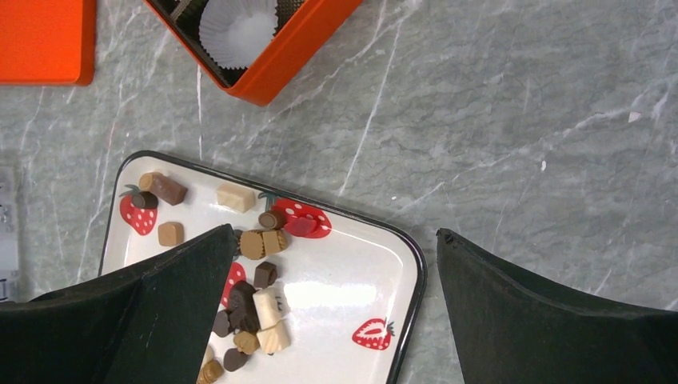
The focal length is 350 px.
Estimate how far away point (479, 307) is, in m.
0.101
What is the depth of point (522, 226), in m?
0.297
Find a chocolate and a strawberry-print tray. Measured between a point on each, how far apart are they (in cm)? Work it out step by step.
Chocolate: pixel (267, 270), depth ≈ 34.1 cm
Strawberry-print tray: pixel (349, 284), depth ≈ 33.6 cm
Difference across the image ≈ 8.2 cm
Depth difference = 34.1 − 33.6 = 0.5 cm
Straight-line distance = √(difference across the image² + depth difference²) = √(8.2² + 0.5²) = 8.2 cm
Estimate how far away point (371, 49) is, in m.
0.326
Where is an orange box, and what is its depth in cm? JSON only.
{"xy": [255, 84], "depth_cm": 31.0}
